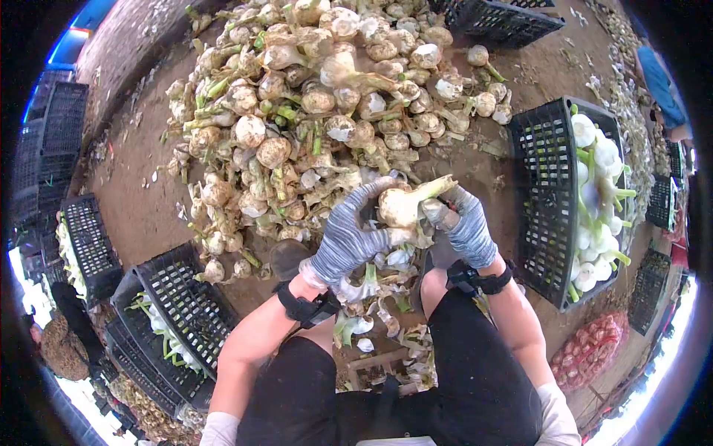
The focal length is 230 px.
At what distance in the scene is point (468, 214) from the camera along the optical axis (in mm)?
254

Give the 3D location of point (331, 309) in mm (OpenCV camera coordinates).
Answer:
(-38, 132, 344)

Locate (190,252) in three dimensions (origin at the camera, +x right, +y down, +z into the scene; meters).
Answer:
(-0.461, 0.071, 0.512)

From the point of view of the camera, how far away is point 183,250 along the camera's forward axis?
1.603 feet

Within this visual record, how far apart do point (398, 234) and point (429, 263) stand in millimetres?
259

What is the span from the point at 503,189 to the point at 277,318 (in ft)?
1.859

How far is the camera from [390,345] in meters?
0.579

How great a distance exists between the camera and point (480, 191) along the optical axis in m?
0.496

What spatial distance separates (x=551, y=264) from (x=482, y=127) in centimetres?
36.0

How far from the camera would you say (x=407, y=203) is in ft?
0.871

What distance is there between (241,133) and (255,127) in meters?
0.024

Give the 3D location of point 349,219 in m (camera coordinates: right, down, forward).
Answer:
(-0.008, -0.008, 0.271)

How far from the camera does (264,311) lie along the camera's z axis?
0.282 m

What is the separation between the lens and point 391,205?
0.263m

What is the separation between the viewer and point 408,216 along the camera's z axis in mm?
266

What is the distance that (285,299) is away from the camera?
0.941 ft
